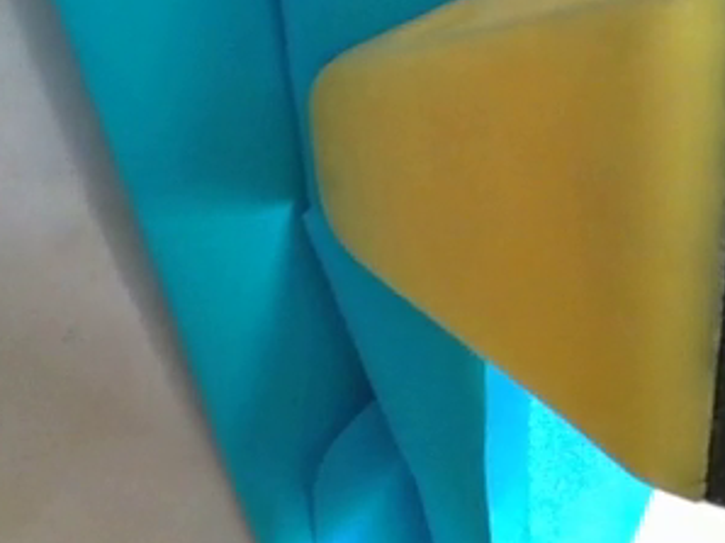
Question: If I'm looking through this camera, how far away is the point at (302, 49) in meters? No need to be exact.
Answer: 0.08 meters

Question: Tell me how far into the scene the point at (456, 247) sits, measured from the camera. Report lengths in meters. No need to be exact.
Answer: 0.07 meters

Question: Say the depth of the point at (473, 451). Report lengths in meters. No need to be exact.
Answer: 0.09 meters

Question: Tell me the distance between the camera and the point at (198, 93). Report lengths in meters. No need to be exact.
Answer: 0.08 meters

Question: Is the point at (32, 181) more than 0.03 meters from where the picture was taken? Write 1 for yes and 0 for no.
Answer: 1

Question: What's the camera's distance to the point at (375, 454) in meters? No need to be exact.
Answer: 0.10 meters

